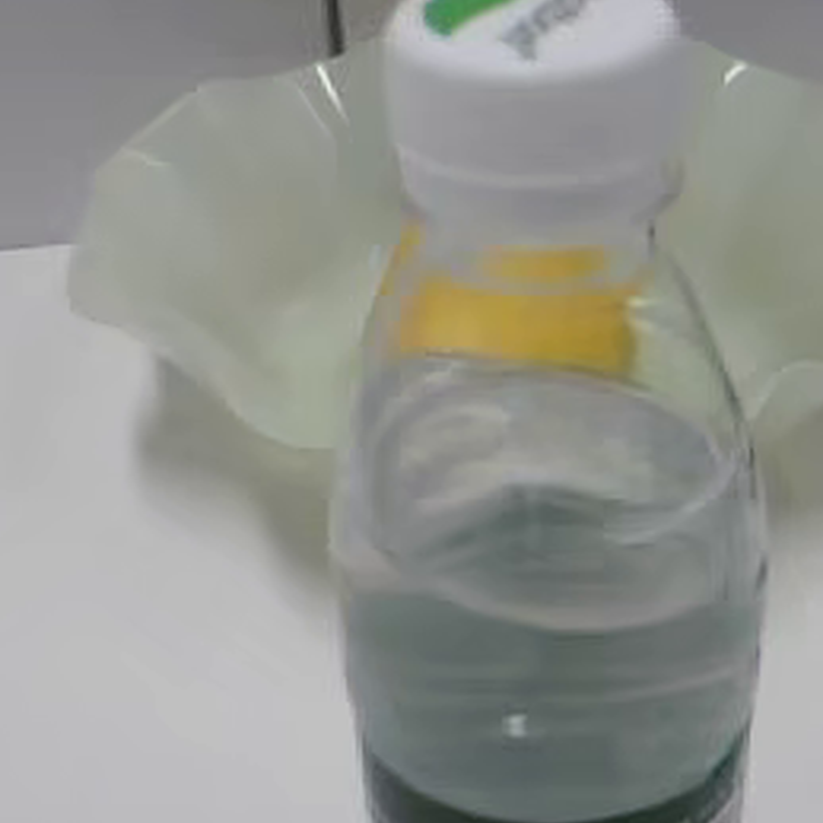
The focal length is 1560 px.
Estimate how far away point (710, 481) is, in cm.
18.9
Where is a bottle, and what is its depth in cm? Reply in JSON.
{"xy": [548, 506], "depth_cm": 18.2}
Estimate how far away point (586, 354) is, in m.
0.18
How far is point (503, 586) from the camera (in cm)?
18.4
